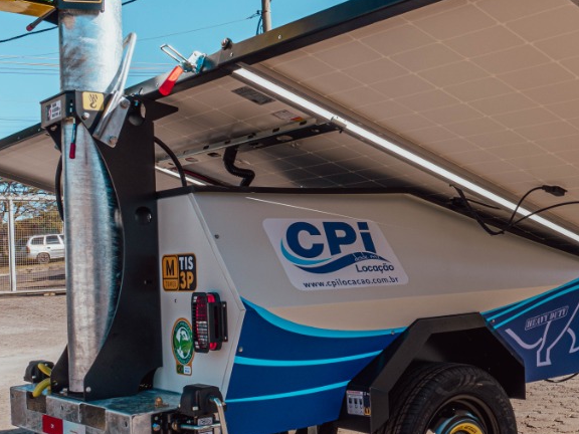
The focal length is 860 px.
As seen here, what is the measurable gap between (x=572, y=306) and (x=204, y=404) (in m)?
2.33

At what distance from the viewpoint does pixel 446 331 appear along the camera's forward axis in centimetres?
392

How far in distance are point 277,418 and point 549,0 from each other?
6.35 feet

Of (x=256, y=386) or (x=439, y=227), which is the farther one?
(x=439, y=227)

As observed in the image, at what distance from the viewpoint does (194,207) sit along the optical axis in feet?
11.6

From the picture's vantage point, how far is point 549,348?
14.6ft

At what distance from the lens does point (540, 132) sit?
3404 mm

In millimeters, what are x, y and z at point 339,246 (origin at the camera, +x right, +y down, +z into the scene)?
(220, 130, 3787)

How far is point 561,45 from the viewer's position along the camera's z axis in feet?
8.91

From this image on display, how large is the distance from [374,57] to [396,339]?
1.39 m

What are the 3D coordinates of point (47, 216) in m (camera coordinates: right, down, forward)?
(-6.01, 0.00, 22.98)

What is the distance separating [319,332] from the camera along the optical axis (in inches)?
141

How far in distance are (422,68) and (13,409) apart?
246cm

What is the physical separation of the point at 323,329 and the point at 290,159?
1057 mm

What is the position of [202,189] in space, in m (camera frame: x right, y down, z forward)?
(-0.34, -0.11, 3.57)

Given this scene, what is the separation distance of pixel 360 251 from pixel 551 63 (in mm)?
1334

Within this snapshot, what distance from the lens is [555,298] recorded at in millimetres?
4455

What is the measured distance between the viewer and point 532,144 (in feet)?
11.6

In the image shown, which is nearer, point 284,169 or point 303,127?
point 303,127

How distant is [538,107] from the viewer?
10.5 ft

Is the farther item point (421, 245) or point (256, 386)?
point (421, 245)
